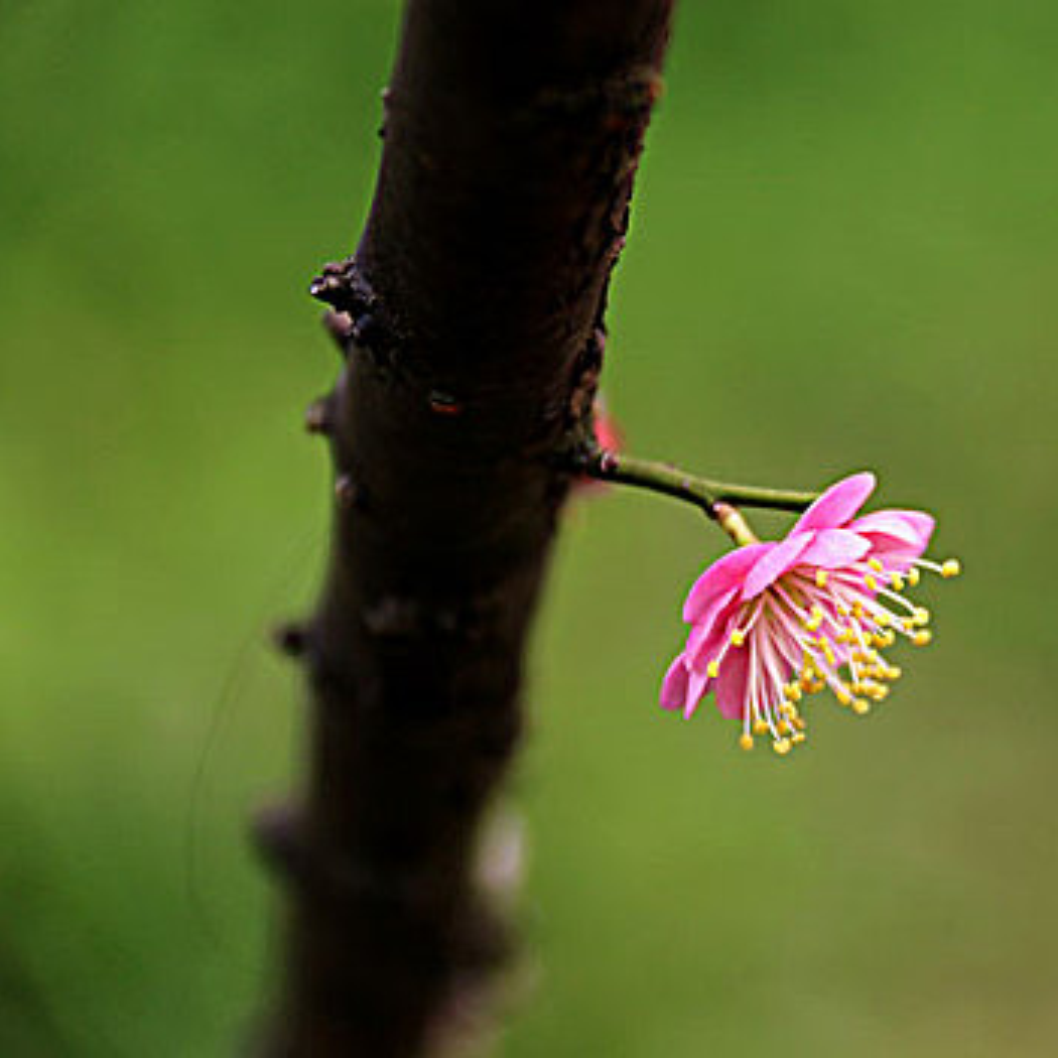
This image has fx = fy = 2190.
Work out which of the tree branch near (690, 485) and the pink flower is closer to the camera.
tree branch

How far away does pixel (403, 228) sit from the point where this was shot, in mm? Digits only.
136

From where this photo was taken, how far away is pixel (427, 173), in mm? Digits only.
132

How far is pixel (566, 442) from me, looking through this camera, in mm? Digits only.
151

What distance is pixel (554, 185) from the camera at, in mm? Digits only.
131

